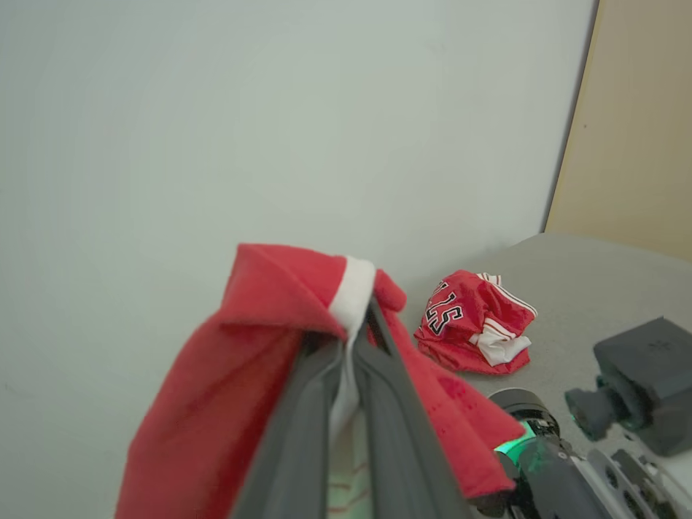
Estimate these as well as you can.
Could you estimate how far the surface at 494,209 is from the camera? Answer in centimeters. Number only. 125.5
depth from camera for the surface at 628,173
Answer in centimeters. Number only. 129.1
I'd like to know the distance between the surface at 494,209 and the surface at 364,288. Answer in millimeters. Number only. 1283
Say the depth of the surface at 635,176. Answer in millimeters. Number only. 1281
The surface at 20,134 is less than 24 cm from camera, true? No.
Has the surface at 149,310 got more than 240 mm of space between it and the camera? Yes.
